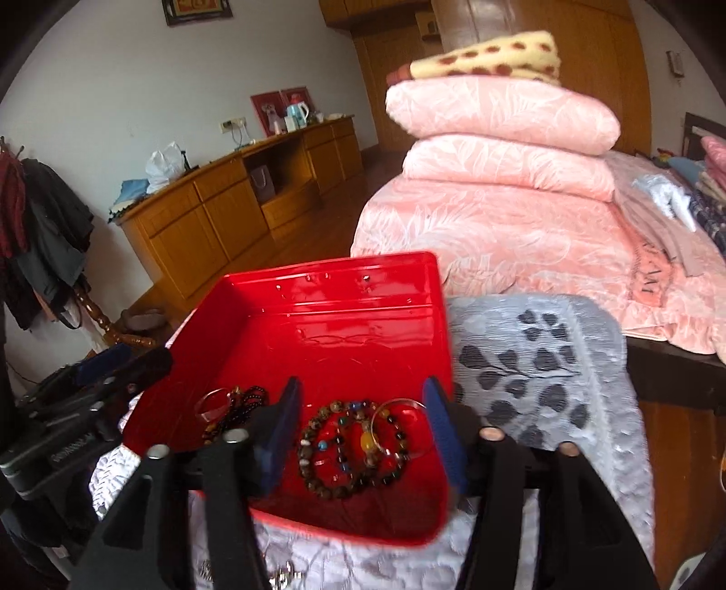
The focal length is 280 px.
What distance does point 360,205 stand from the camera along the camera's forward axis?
1967 millimetres

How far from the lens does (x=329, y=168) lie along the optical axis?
7.191ft

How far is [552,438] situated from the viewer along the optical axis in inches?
6.13

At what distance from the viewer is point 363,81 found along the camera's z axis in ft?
9.739

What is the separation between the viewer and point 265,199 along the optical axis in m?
1.749

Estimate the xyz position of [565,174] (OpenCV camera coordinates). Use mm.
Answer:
(520, -347, 515)

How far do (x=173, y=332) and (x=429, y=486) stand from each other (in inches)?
61.23

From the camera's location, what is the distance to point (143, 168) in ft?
4.037

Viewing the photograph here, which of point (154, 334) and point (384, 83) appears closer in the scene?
point (154, 334)

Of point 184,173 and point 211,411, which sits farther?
point 184,173

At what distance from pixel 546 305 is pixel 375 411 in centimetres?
20.8

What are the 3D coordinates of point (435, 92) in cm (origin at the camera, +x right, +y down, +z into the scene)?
(19.0, -56.5, 54.8)

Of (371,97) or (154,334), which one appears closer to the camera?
(154,334)

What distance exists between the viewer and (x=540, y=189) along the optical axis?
0.585 meters

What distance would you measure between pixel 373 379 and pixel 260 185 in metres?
1.845

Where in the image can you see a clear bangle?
[399, 427]

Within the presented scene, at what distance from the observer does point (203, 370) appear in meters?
0.260

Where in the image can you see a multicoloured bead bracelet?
[336, 454]

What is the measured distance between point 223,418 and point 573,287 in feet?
2.138
